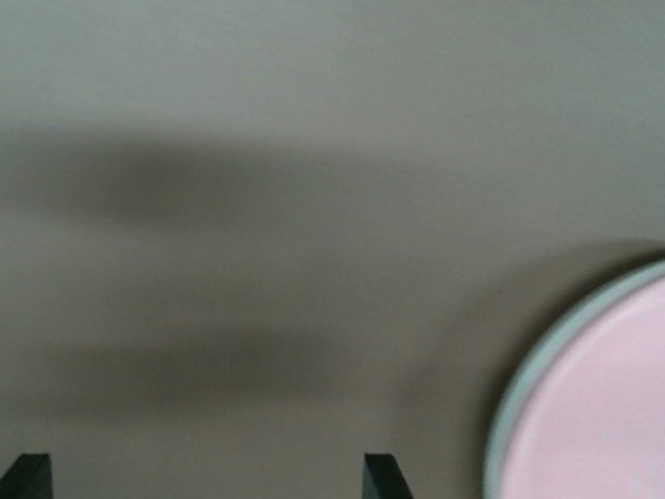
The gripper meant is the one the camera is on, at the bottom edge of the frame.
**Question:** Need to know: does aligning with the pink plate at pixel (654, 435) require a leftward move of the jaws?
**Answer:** No.

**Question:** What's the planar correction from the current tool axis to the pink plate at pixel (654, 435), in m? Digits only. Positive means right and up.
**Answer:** [0.209, -0.048]

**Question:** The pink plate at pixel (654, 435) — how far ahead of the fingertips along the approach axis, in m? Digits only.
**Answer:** 0.142

